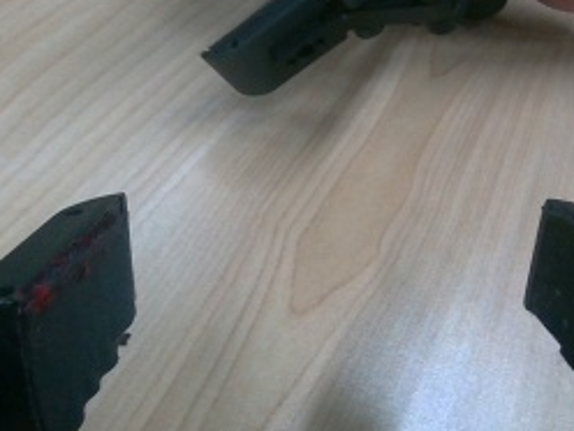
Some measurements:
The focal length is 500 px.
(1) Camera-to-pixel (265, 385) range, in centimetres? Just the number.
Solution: 12.5
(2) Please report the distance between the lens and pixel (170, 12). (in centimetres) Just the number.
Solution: 20.8
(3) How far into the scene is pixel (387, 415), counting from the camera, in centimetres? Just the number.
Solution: 12.6
